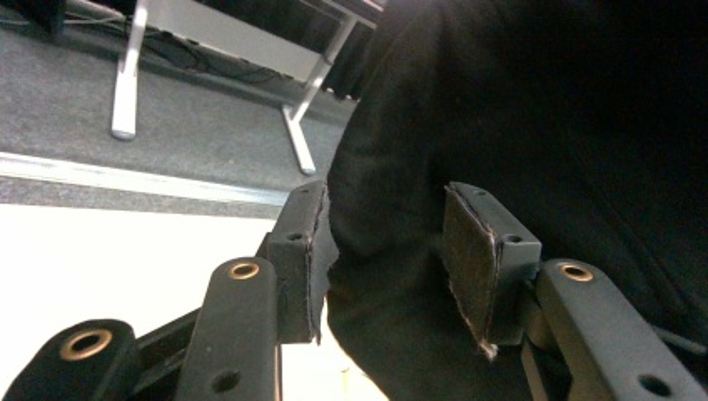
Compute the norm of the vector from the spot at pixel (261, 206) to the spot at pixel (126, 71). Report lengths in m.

Straight line: 0.718 m.

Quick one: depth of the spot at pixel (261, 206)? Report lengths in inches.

About 51.5 in from the camera.

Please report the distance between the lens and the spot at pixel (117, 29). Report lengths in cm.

It's roughly 149.4 cm from the lens.

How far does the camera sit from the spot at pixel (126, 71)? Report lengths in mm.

1333 mm, roughly.

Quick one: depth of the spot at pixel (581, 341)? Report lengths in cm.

5.4 cm or so.

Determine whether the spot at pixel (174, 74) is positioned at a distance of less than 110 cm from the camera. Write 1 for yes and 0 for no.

0

